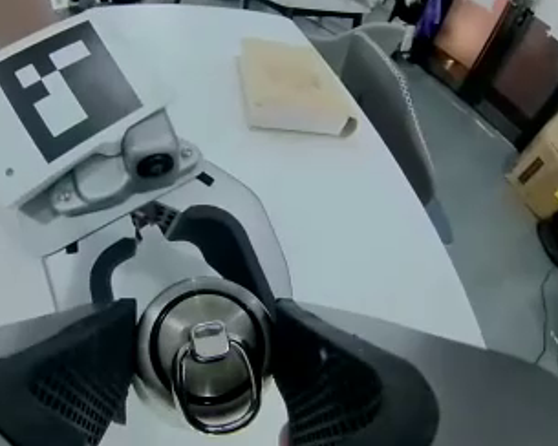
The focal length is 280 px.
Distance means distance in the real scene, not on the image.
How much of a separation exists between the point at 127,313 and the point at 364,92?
2.153ft

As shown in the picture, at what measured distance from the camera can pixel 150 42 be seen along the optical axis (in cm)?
43.8

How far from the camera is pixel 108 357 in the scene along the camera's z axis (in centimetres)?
8.5

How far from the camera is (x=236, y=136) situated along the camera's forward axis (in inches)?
14.36

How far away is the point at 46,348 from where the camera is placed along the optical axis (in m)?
0.060

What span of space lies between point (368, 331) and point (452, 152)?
263.2 centimetres

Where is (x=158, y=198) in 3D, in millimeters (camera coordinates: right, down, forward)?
(-59, -11, 127)

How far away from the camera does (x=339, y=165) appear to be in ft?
1.305

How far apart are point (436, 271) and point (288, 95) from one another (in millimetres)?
308

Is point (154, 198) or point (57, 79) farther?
point (154, 198)

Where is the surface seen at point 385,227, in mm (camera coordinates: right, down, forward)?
(136, 8, 365)

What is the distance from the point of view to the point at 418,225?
388 millimetres

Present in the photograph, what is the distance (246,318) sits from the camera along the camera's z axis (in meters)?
0.111

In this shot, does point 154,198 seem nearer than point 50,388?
No

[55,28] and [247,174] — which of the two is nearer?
[55,28]

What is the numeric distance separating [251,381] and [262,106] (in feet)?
1.096

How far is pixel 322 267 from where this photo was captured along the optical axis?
0.305 metres

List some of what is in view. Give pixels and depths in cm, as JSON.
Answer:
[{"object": "lid", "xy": [200, 371], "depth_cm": 10.1}]
